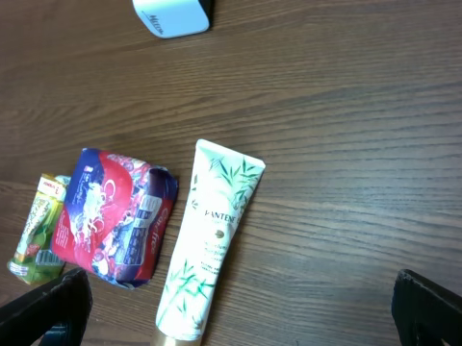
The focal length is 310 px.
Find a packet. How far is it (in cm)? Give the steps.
Location: (36, 264)
Opposite edges: (28, 283), (69, 177)
Size in pixels = √((69 − 28)² + (283 − 177)²) = 114 px
Real size ≈ 13.9 cm
Distance = focal length × real size / size in pixels = 310 × 13.9 / 114 = 37.8 cm
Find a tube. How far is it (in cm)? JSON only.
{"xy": [226, 173], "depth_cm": 30.4}
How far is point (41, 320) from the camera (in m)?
0.07
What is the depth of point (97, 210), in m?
0.33
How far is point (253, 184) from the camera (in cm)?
32.8
